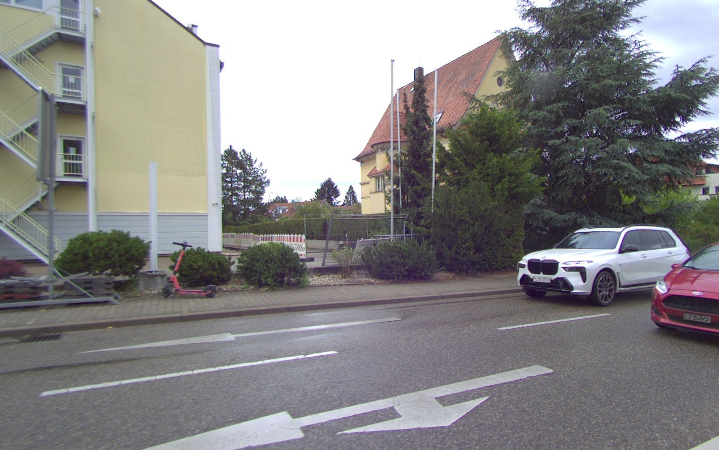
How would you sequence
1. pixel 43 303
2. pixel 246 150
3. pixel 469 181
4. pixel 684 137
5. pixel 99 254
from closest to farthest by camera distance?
pixel 43 303, pixel 99 254, pixel 469 181, pixel 684 137, pixel 246 150

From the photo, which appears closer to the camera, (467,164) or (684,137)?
(467,164)

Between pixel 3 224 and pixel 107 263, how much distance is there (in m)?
11.7

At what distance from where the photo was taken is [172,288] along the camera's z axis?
885 centimetres

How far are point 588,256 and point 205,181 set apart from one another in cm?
1843

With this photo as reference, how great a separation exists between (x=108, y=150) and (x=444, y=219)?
53.8 ft

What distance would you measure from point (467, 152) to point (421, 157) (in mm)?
2331

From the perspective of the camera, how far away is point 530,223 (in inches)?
835

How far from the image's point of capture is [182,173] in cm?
2067

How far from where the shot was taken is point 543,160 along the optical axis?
23.2m

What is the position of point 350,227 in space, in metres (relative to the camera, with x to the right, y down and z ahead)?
(-0.52, 0.15, 23.87)

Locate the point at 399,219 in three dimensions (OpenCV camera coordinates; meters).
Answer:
(1.62, -0.21, 16.11)

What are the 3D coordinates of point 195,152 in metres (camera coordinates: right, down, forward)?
(-8.69, -3.71, 21.02)

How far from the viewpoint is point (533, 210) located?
20.0 metres

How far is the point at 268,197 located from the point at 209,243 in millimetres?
45460

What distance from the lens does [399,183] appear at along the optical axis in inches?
647

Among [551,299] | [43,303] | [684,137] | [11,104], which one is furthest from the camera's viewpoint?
[684,137]

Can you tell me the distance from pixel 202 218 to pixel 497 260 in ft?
49.9

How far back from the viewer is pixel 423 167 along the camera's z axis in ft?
54.1

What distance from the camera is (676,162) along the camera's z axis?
19073 mm

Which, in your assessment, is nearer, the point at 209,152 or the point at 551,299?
the point at 551,299

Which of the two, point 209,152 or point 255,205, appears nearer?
point 209,152

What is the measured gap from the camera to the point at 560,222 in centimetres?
1939
